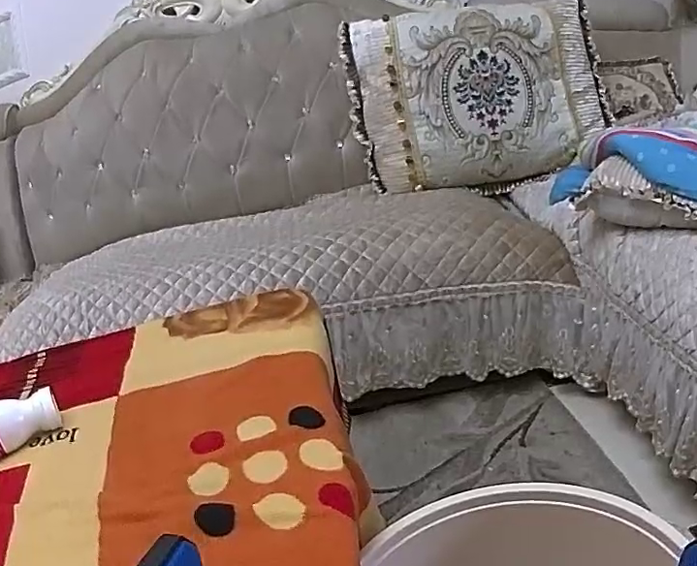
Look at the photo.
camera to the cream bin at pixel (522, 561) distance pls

I'd say 0.418 metres.

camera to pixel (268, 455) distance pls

I'd say 0.401 metres.

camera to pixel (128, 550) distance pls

I'd say 0.333 metres.

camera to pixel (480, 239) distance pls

I'd say 1.209 metres.

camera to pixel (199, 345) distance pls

I'd say 0.609 metres.

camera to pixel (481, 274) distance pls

I'd say 1.188 metres.

